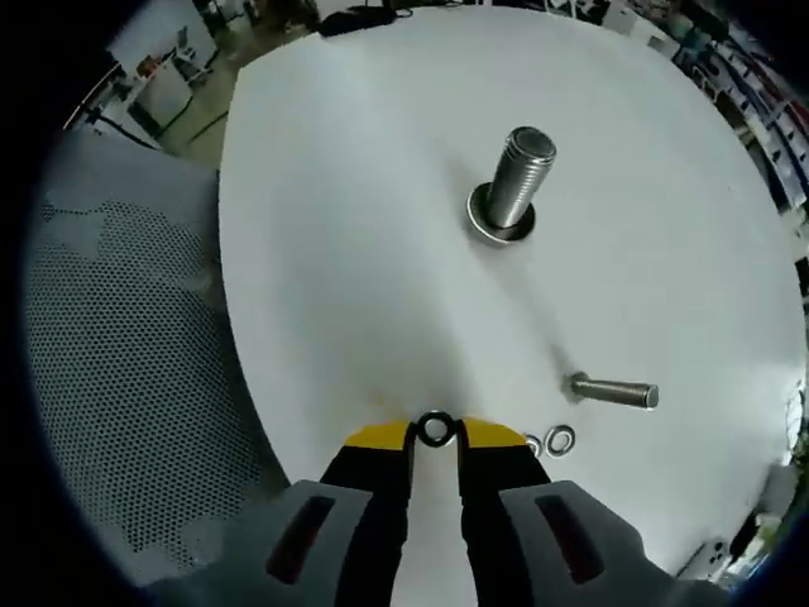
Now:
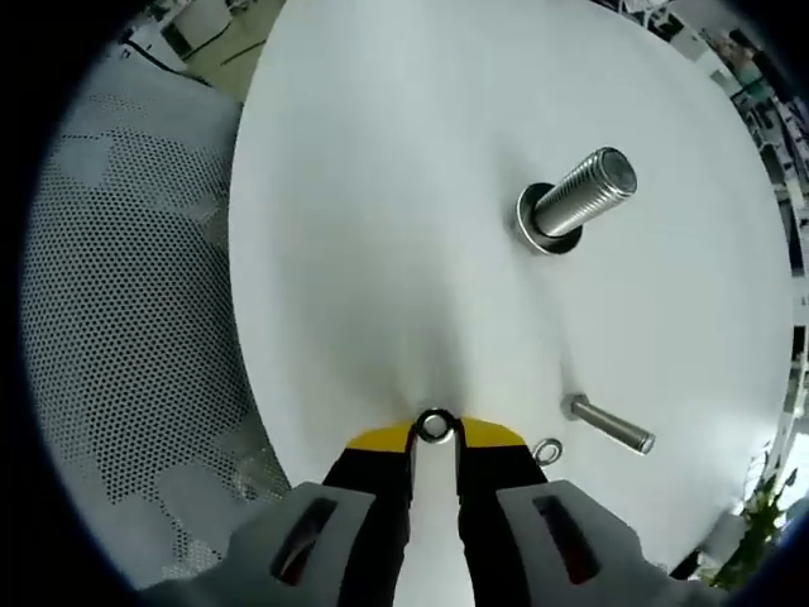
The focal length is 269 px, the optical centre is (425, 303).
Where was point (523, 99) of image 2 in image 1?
[462, 113]
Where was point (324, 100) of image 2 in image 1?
[287, 156]
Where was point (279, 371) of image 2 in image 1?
[284, 403]
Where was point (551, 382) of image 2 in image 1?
[546, 368]
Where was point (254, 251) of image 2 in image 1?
[248, 298]
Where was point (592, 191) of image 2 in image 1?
[520, 170]
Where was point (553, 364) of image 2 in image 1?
[542, 349]
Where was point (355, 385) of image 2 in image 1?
[354, 404]
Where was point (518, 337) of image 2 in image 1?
[500, 329]
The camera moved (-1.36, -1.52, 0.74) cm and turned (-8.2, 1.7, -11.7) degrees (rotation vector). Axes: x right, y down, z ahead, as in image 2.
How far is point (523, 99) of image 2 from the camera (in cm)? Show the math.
Match in image 1: (462, 113)
Lens distortion: too large to triangulate
Estimated depth ≈ 13.2 cm
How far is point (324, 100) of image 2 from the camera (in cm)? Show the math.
Match in image 1: (287, 156)
Lens distortion: too large to triangulate
Estimated depth ≈ 12.7 cm
